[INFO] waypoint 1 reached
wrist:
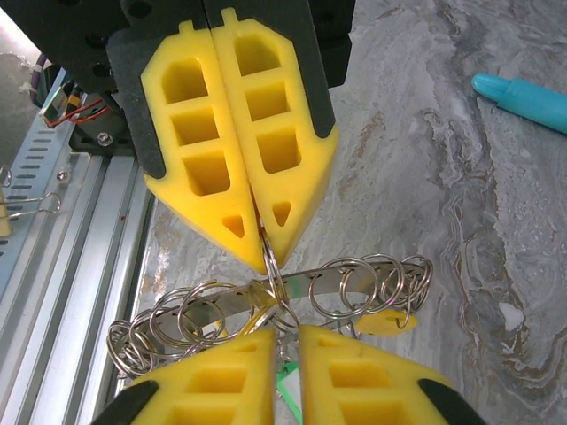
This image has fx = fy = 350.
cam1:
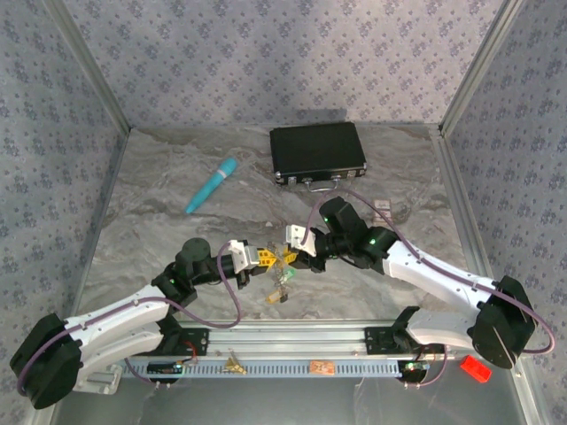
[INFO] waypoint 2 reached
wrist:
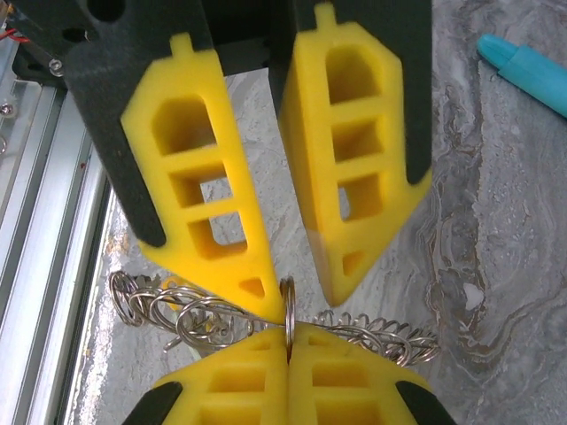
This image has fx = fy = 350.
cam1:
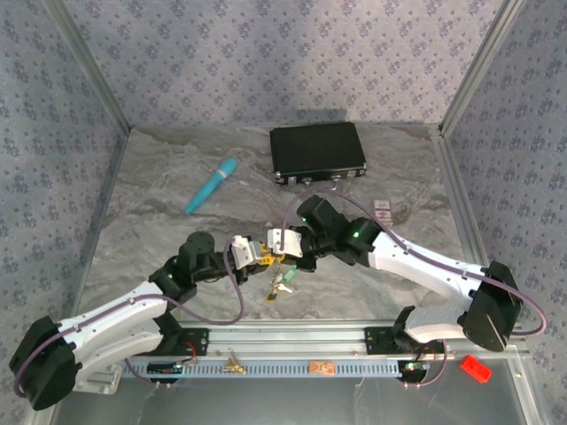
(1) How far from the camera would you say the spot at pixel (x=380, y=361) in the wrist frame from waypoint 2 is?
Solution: 70 mm.
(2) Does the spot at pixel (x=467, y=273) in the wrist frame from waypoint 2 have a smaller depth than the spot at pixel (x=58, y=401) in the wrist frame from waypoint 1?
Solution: No.
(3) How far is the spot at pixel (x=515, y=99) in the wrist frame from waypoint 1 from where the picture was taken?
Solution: 362 mm.
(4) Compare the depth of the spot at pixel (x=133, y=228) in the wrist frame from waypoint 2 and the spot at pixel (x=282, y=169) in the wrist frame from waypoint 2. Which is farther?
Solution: The spot at pixel (x=282, y=169) in the wrist frame from waypoint 2.
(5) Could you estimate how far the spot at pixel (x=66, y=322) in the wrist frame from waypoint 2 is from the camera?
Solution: 232 mm.
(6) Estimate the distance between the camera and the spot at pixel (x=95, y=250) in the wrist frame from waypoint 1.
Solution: 284 mm.
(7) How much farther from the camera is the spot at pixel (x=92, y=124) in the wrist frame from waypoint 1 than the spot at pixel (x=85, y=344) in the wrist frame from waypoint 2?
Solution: 107 mm.
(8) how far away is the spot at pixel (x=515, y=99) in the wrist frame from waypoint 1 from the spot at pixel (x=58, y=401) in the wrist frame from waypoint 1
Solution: 483 mm.
